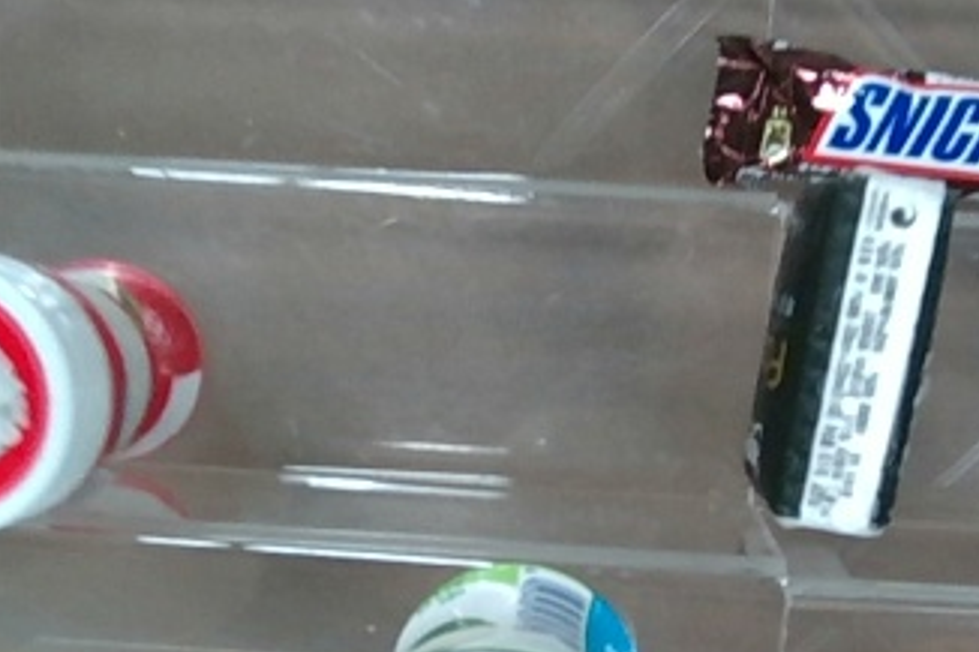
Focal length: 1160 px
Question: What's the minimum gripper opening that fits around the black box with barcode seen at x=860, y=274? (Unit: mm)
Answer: 34 millimeters

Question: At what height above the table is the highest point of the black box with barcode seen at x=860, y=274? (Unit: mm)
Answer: 145 millimeters

